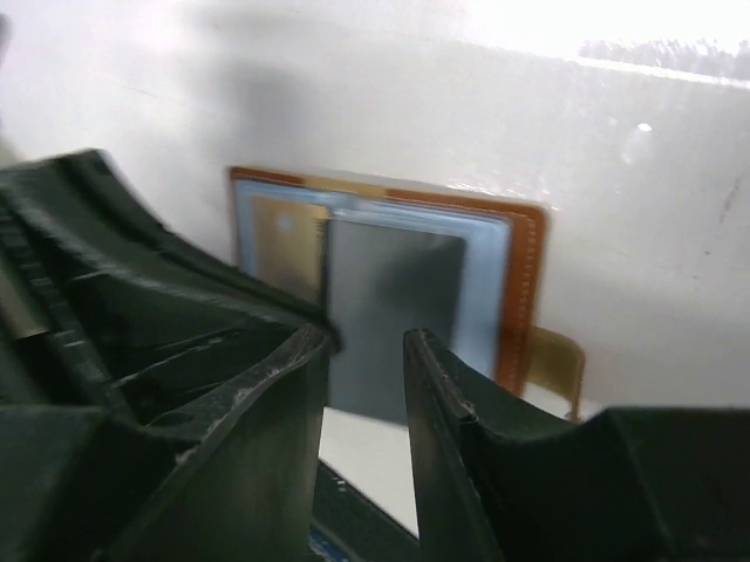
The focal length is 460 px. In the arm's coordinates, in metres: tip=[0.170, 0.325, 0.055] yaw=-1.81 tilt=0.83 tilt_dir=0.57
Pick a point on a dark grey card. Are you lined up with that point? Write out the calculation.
Dark grey card: pixel (394, 278)
Going straight down, the gripper lands at: (416, 306)
Gap right in the picture ≈ -0.007 m
Gap up in the picture ≈ 0.011 m
Picture right, in the arm's axes = (cos(yaw), sin(yaw)) = (cos(-1.81), sin(-1.81)) = (-0.237, -0.972)
Picture up, in the arm's axes = (-sin(yaw), cos(yaw)) = (0.972, -0.237)
Move = gap right · picture right + gap up · picture up = -0.007 · (-0.237, -0.972) + 0.011 · (0.972, -0.237) = (0.012, 0.004) m
Goal = tip + move = (0.170, 0.325) + (0.012, 0.004) = (0.182, 0.329) m
Distance to move = √(0.012² + 0.004²) = 0.013 m
Lined up (within 0.02 m)? 0.013 < 0.02, so yes
